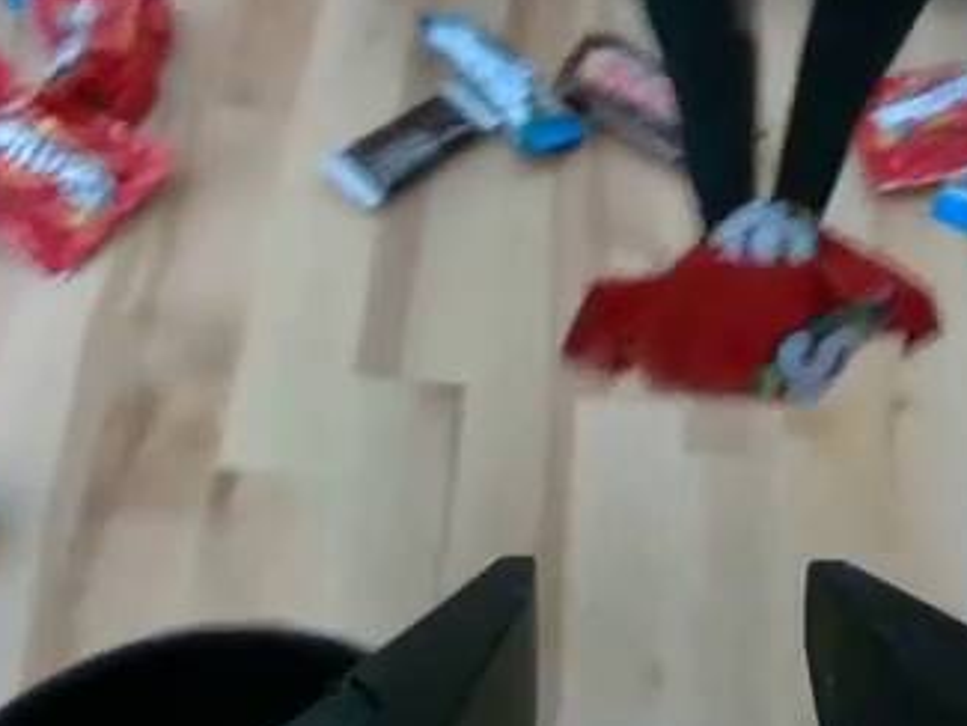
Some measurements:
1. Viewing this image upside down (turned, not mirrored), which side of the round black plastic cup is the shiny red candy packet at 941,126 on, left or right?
Left.
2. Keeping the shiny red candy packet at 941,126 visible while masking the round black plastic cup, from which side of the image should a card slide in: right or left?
Left.
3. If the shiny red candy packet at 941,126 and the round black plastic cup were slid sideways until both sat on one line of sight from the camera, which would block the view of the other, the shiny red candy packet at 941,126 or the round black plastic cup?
The round black plastic cup.
